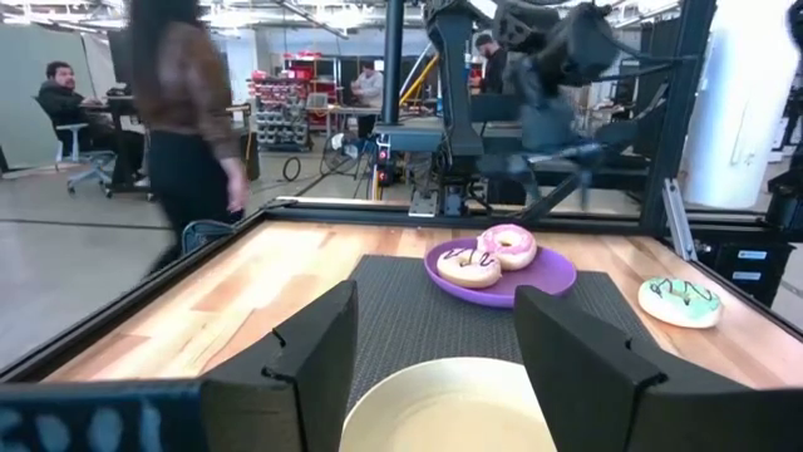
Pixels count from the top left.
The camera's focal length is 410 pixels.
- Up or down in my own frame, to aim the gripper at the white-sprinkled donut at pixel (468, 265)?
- Go down.
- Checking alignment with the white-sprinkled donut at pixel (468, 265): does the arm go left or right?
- Right, I think.
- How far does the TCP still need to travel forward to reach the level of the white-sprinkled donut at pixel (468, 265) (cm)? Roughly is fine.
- Approx. 38 cm.
